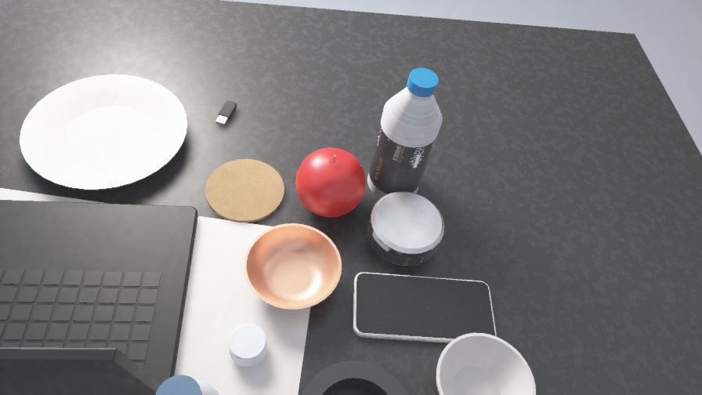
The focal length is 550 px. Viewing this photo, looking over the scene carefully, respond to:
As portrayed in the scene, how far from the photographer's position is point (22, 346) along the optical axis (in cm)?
50.9

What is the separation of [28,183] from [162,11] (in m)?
0.352

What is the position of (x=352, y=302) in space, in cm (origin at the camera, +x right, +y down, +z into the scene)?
(0.2, 11.3, 58.9)

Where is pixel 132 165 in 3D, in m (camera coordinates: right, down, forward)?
(-0.261, -0.038, 0.654)

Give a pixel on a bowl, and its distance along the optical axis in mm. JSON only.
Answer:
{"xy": [292, 266], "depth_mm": 601}

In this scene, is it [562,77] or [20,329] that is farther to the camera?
[562,77]

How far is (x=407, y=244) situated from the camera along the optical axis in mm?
601

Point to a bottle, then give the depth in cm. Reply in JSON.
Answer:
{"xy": [406, 136], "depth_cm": 58.2}

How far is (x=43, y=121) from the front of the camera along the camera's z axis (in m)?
0.667

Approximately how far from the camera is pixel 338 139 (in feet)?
2.386

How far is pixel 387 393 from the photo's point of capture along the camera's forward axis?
51.2 centimetres

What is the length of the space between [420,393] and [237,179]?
12.66 inches

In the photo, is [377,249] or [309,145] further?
[309,145]

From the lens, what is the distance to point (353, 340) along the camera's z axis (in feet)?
1.851

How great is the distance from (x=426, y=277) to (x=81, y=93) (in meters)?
0.492

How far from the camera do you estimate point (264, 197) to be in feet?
2.139

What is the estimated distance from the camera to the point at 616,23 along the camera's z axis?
2413 millimetres

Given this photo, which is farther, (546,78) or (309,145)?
(546,78)

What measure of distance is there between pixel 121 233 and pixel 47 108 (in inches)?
8.45

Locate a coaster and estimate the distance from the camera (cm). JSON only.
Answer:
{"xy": [244, 190], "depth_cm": 65.4}

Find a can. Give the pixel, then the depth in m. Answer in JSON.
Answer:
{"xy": [405, 228], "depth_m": 0.613}
